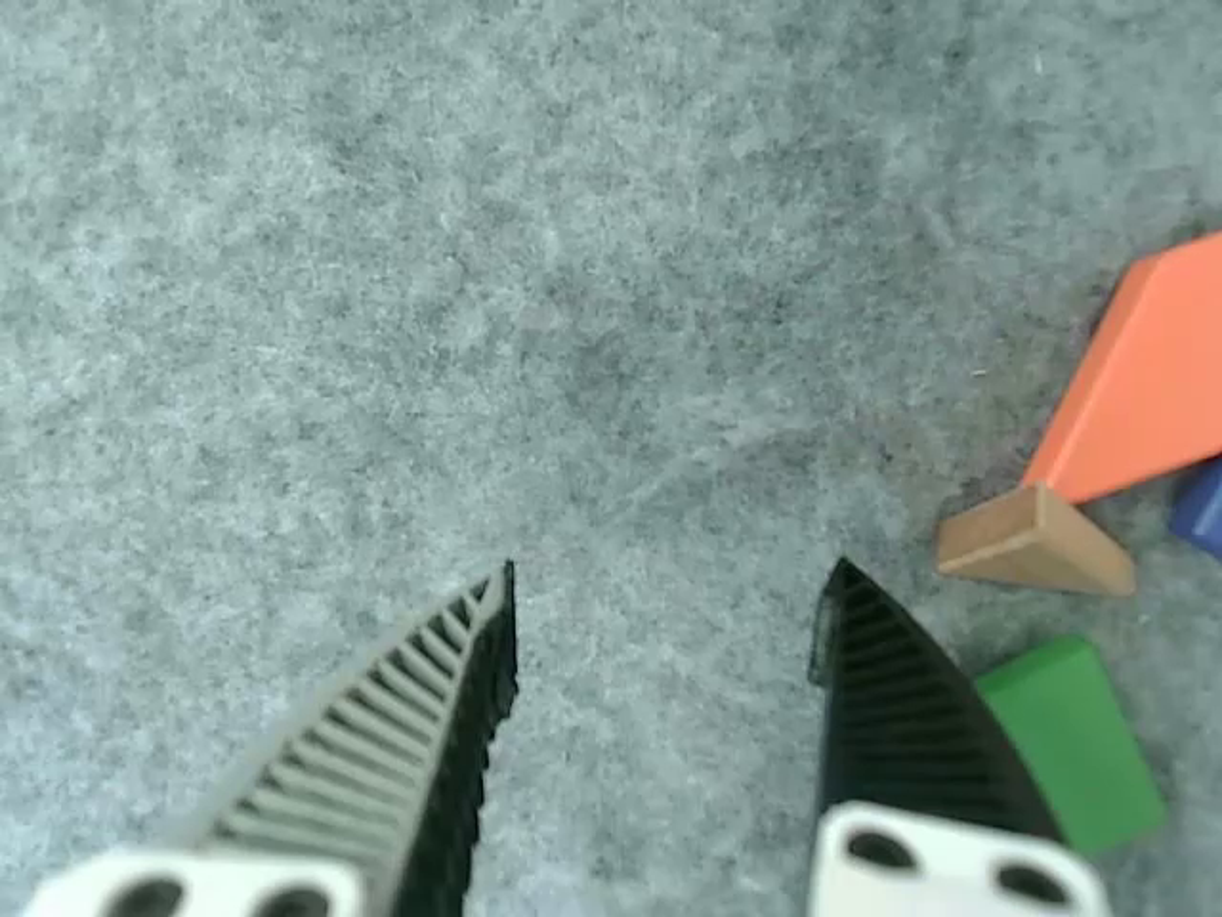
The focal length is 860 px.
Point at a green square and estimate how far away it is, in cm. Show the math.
Position in the image: (1070, 734)
Edge pixels: (1028, 652), (1127, 842)
Apparent span = √((1127 - 1028)² + (842 - 652)²) = 214 px
Physical span ≈ 3.5 cm
Distance from the camera = focal length · physical span / apparent span = 860 · 3.5 / 214 = 14.1 cm
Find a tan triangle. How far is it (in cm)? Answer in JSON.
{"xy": [1032, 543], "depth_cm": 12.8}
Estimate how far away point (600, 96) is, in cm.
14.4
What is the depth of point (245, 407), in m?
0.15
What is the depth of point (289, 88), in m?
0.14
